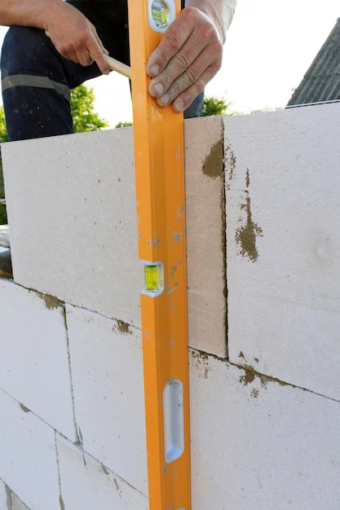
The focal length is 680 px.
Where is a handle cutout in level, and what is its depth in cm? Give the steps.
Location: (174, 419)
Edges: (173, 461), (174, 379)
Size in the image = sqrt((174 - 173)^2 + (461 - 379)^2) = 82 px
Real size: about 9.7 cm
Depth = focal length * real size / size in the image = 680 * 9.7 / 82 = 80.4 cm
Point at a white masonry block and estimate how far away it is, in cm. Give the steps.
Location: (205, 235)
Edges: (204, 119), (209, 352)
Size in the image = sqrt((209 - 204)^2 + (352 - 119)^2) = 233 px
Real size: about 25.8 cm
Depth = focal length * real size / size in the image = 680 * 25.8 / 233 = 75.3 cm
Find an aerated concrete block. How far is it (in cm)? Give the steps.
Location: (103, 224)
Edges: (6, 180), (224, 270)
Size in the image = sqrt((224 - 6)^2 + (270 - 180)^2) = 236 px
Real size: about 30.4 cm
Depth = focal length * real size / size in the image = 680 * 30.4 / 236 = 87.6 cm
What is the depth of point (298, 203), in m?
0.669
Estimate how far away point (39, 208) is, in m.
0.984
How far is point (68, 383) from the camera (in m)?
1.016
